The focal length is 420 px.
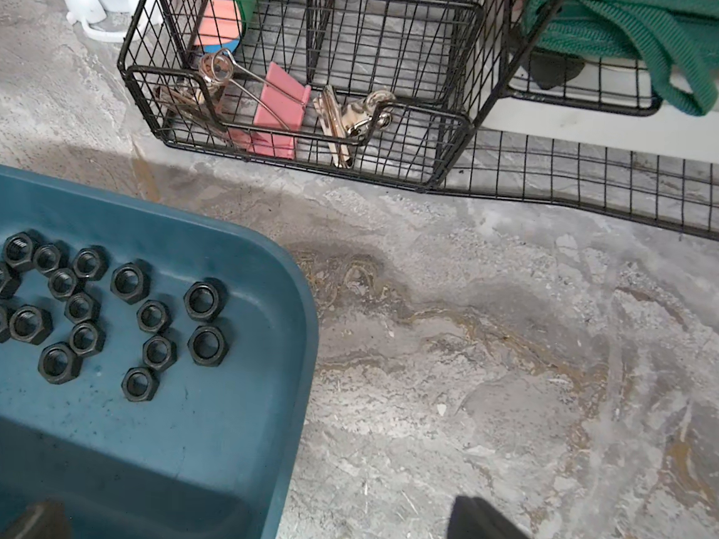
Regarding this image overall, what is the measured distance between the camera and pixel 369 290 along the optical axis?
0.268m

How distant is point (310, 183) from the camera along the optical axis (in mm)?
285

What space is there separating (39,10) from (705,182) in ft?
1.586

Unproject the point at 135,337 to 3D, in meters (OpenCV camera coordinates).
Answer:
(-0.137, 0.039, 0.233)

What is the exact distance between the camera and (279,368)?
24.1cm

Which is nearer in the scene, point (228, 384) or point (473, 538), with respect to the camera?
point (473, 538)

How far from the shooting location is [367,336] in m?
0.260

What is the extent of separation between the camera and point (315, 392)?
24.6 centimetres

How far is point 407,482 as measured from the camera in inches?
9.44

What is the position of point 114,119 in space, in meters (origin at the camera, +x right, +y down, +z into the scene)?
(-0.179, -0.103, 0.279)

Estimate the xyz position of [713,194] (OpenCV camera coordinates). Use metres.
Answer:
(0.208, -0.042, 0.315)

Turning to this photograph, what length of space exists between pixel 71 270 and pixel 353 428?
0.194 m

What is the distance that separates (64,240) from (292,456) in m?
0.197

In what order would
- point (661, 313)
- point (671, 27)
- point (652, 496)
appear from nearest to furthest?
point (671, 27)
point (652, 496)
point (661, 313)

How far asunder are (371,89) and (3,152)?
0.268 metres

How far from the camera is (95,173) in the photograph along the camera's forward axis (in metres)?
0.265

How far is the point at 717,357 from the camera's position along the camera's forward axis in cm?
28.7

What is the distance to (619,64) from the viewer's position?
0.229 metres

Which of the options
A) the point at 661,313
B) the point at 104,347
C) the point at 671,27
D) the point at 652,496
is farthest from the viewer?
the point at 661,313

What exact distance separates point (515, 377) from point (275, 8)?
0.959 feet

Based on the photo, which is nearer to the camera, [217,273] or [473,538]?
[473,538]

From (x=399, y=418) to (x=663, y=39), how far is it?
19.5 cm

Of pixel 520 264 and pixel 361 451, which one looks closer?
pixel 361 451
